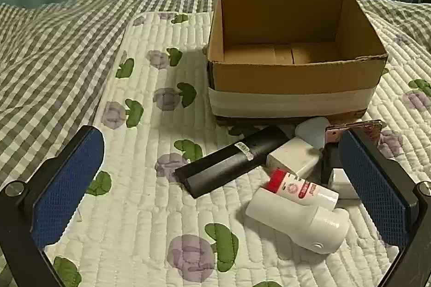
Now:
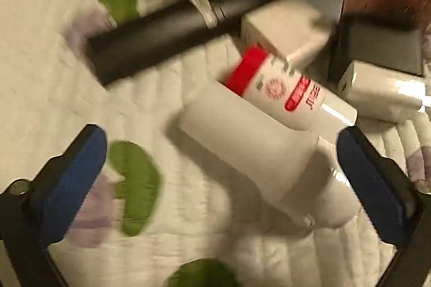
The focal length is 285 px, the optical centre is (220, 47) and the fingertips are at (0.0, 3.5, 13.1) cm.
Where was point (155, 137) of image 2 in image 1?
[230, 220]
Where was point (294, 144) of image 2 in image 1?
[306, 212]
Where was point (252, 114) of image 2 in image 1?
[282, 201]
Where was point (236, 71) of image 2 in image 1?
[269, 182]
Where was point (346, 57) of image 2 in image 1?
[329, 168]
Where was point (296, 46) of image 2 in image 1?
[300, 166]
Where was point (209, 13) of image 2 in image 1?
[248, 153]
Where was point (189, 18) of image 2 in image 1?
[238, 156]
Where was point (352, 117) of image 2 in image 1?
[336, 197]
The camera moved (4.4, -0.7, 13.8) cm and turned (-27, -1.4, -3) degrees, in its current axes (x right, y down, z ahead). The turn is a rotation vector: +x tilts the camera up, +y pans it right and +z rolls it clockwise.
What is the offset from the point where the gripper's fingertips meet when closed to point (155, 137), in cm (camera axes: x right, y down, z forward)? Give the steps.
Same point in image 1: (230, 220)
Lens distortion: large, but it mostly cancels out here
Without the rotation = (230, 220) rotated by (27, 1.4, 3) degrees = (231, 69)
Parallax in x = 231 − 155 = 76 px
Pixels from centre = 231 − 220 = 11 px
Depth = (focal length × move right − pixels from centre × move ahead) ÷ parallax = (285 × 4.4 − 11 × 13.8) ÷ 76 = (1254 − 151.8) ÷ 76 = 1102.2 ÷ 76 = 14.5 cm
Right of the camera ≈ -3.5 cm
Down from the camera ≈ 4.9 cm
Offset = (right, down, depth) − fingertips = (-3.5, 4.9, 14.5) − (0.0, 3.5, 13.1) = (-3.5, 1.4, 1.4) cm
Would the fingertips close on that exact spot? maybe
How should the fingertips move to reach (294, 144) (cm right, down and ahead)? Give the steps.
Same point in image 1: (306, 212)
Lens distortion: too large to triangulate
Depth by eye ≈ 12.3 cm
Right of the camera ≈ 3.4 cm
Down from the camera ≈ 4.5 cm
Offset = (right, down, depth) − fingertips = (3.4, 4.5, 12.3) − (0.0, 3.5, 13.1) = (3.4, 1.0, -0.8) cm
Would the fingertips close on that exact spot? maybe
